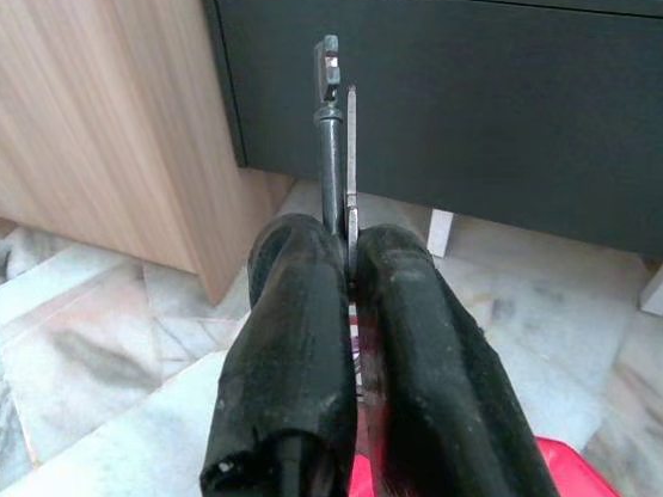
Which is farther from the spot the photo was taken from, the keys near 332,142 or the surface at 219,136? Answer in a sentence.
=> The surface at 219,136 is the farther one.
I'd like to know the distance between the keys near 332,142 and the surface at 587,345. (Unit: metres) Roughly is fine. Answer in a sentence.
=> That's roughly 0.88m.
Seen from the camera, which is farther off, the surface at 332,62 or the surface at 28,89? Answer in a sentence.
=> It's the surface at 28,89.
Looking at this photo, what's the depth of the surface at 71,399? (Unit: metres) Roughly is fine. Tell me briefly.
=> About 0.80m.
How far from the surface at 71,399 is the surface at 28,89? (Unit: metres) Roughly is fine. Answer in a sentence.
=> They're about 0.50m apart.
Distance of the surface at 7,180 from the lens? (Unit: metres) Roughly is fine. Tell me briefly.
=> 0.85m, roughly.
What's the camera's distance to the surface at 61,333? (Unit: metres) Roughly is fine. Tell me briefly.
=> Roughly 0.88m from the viewpoint.
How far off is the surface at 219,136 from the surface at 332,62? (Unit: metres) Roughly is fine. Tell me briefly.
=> About 0.71m apart.
